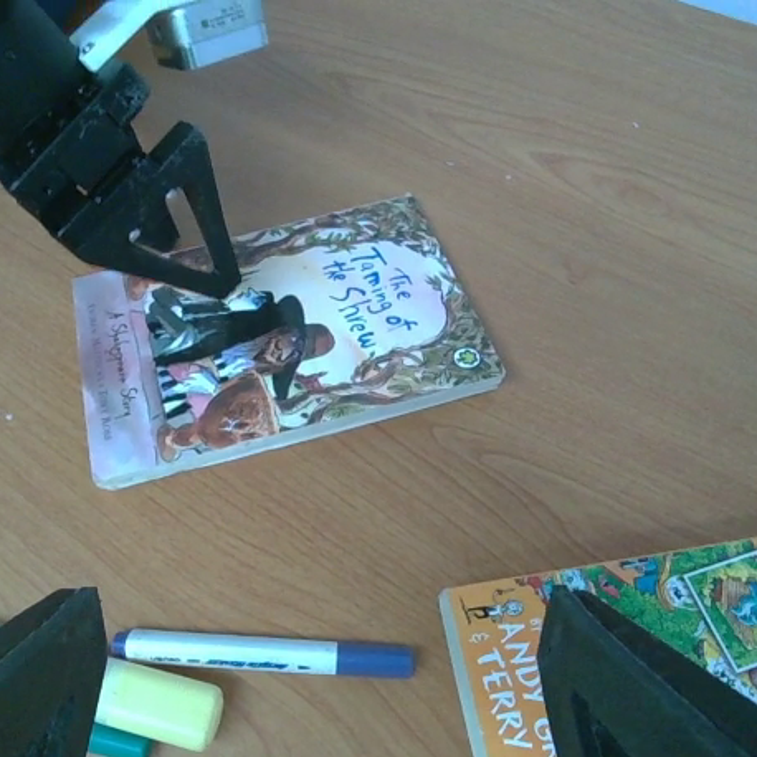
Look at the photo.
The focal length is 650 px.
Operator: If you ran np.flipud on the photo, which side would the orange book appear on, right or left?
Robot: right
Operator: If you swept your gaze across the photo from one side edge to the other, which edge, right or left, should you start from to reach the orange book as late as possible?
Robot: left
